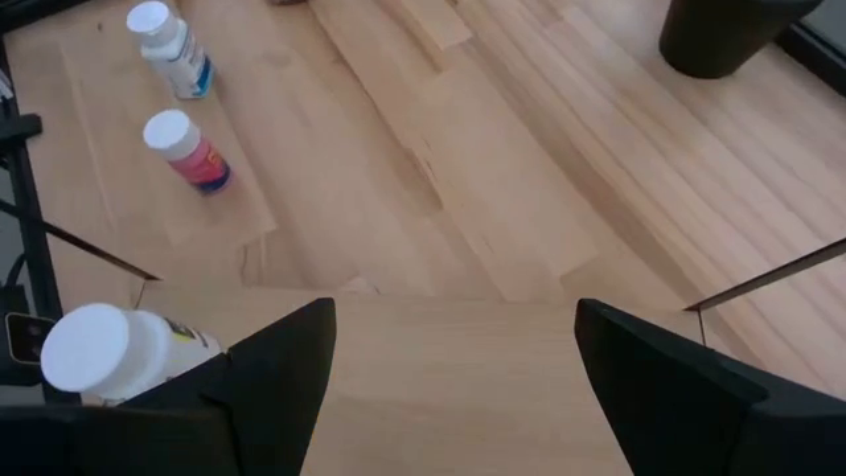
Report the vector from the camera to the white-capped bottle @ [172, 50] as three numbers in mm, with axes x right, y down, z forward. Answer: (-232, -179, 399)
